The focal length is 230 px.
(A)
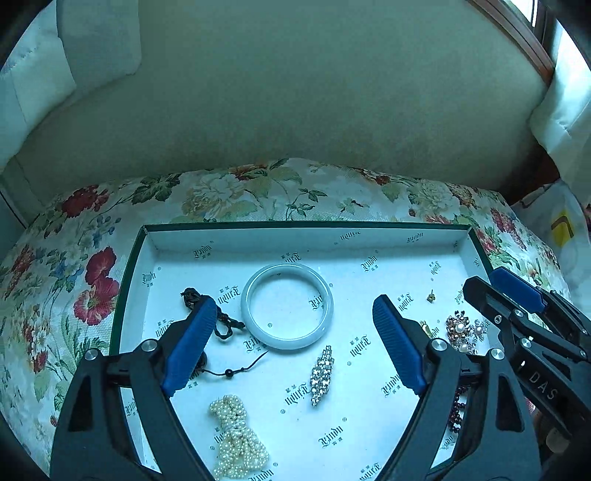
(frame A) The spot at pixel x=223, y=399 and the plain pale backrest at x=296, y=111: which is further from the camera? I think the plain pale backrest at x=296, y=111.
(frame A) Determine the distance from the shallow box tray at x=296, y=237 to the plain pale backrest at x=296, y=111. Just about 7.3 inches.
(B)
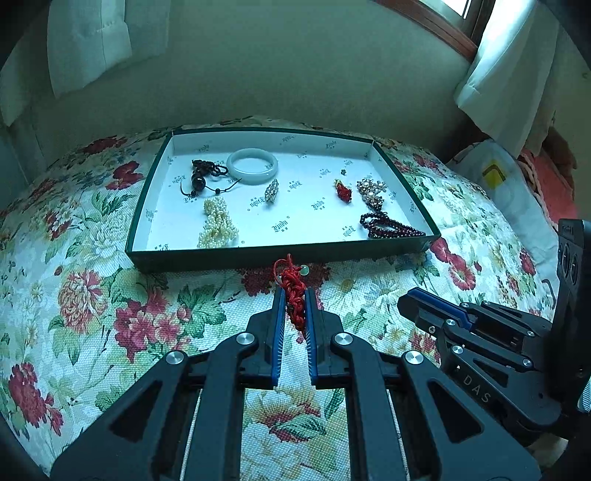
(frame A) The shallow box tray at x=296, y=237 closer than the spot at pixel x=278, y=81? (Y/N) Y
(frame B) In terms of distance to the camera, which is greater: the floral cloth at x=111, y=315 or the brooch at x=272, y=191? The brooch.
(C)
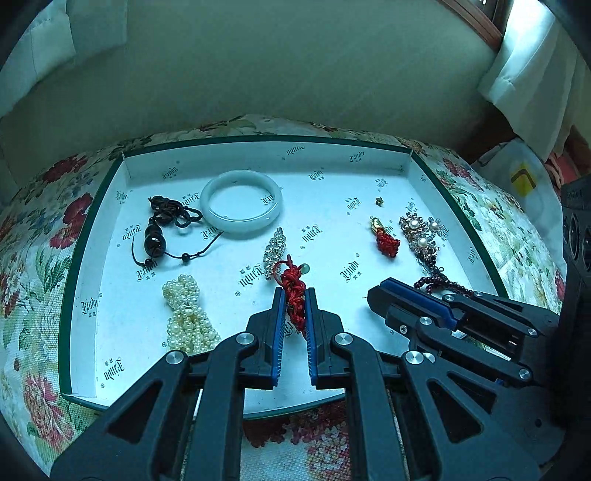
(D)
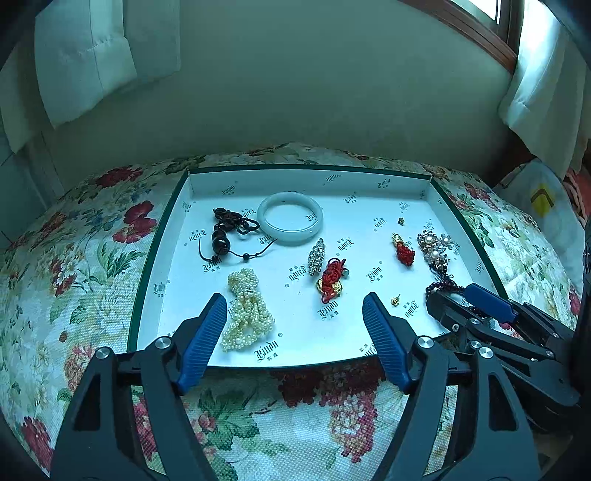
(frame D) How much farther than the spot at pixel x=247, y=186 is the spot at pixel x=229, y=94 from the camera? Around 2.2 inches deeper.
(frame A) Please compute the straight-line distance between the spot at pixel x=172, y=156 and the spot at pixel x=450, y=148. 18.9 inches
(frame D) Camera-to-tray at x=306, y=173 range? 10.5 inches from the camera.
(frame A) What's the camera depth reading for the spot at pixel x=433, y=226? The spot at pixel x=433, y=226 sits about 7.8 inches away.
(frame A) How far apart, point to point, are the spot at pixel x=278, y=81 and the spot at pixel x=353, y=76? Roughly 3.9 inches.
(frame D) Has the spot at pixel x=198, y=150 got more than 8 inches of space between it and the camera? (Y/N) Y
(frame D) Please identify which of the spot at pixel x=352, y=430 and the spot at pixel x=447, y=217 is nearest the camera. That's the spot at pixel x=352, y=430.
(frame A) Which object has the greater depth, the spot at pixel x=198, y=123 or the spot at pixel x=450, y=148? The more distant is the spot at pixel x=450, y=148.
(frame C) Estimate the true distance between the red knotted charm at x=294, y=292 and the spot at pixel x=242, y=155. It comes to 5.8 inches.
